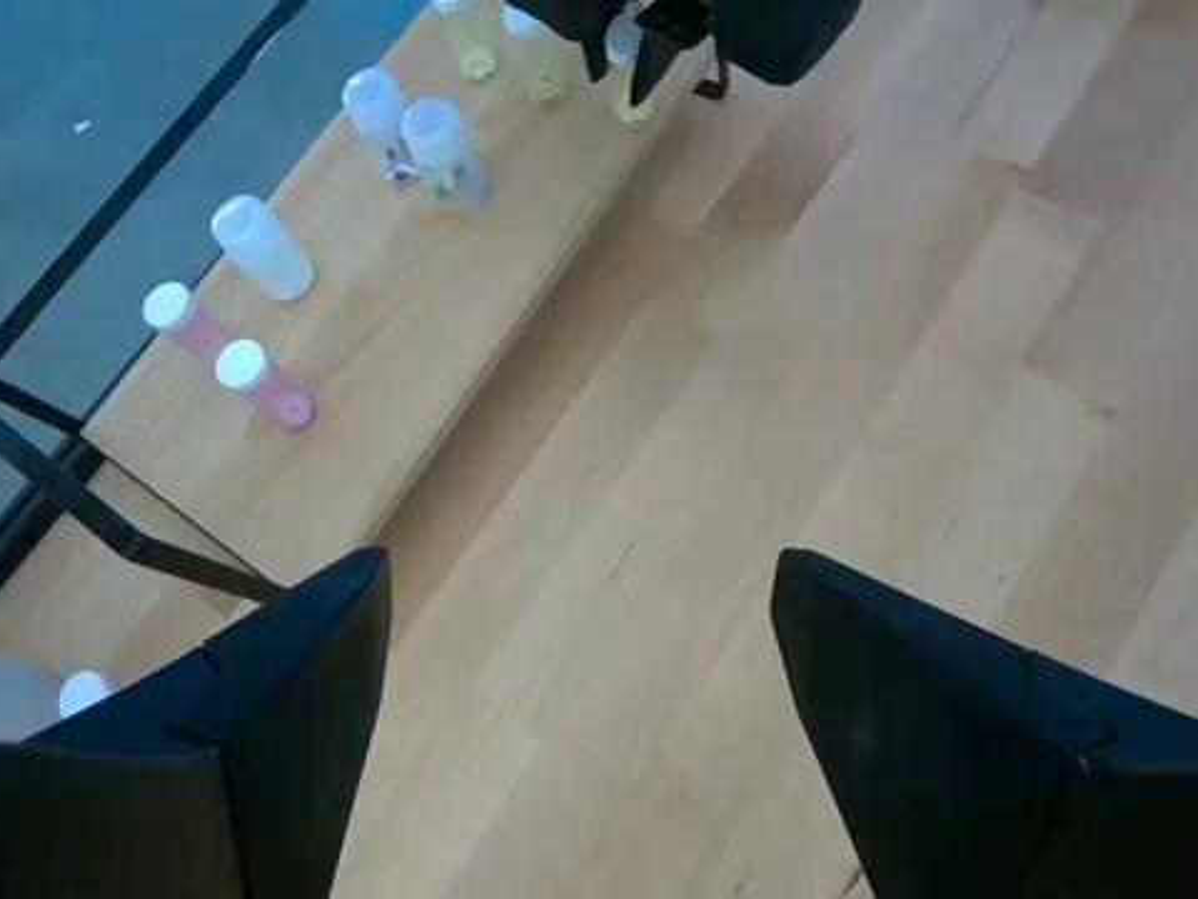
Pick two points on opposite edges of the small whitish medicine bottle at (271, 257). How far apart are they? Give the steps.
Actual size ≈ 6.5 cm
Edges: (224, 204), (303, 294)
Size in the image = √((303 - 224)² + (294 - 204)²) = 120 px
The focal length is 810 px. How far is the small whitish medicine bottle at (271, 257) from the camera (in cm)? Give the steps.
Distance = focal length · actual size / size in the image = 810 · 6.5 / 120 = 43.9 cm
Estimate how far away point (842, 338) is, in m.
0.44
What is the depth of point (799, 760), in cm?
37.1
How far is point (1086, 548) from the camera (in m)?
0.38
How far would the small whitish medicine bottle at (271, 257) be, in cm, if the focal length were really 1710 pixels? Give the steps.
Distance = focal length · actual size / size in the image = 1710 · 6.5 / 120 = 92.6 cm
